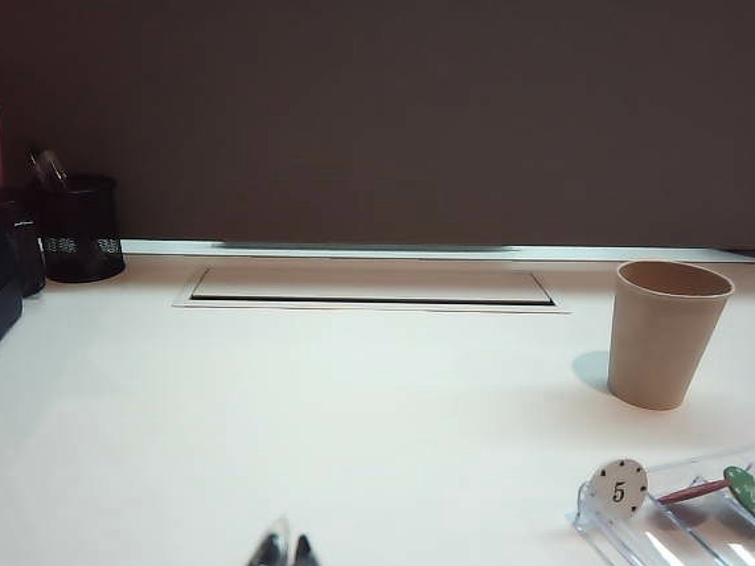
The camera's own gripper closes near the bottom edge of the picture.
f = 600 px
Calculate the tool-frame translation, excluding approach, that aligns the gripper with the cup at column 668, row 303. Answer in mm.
Move the gripper 220 mm right and 104 mm down.
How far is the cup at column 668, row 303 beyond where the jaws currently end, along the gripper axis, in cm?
Around 28.9 cm to go.
